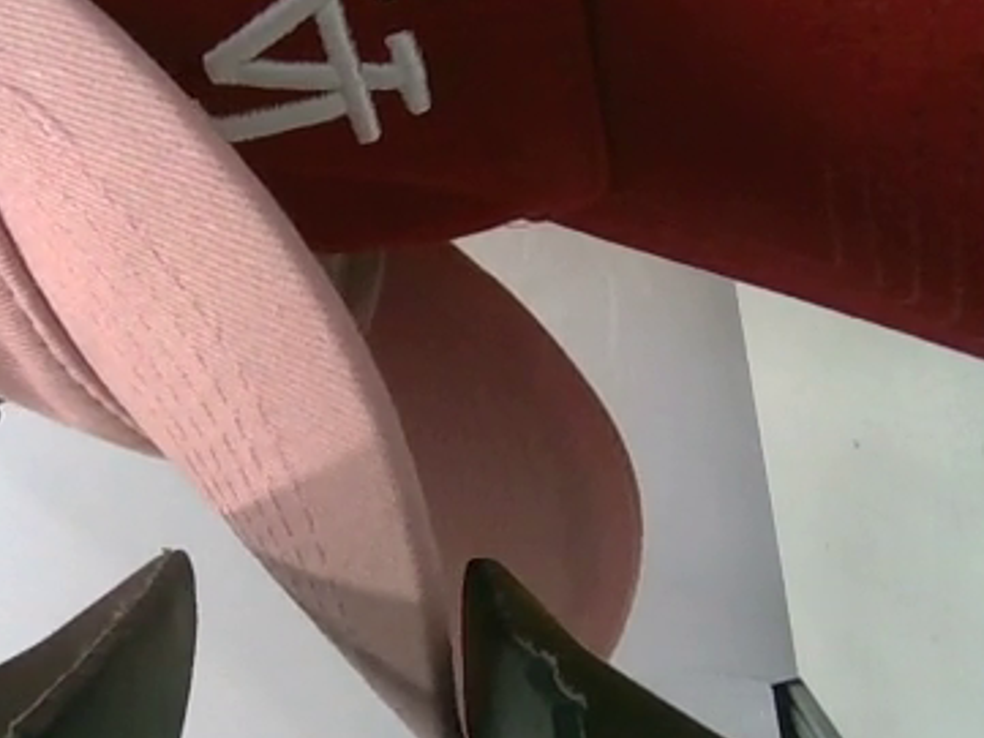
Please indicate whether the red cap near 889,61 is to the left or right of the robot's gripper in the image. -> Right
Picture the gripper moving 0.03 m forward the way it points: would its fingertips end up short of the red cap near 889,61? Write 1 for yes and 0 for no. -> 0
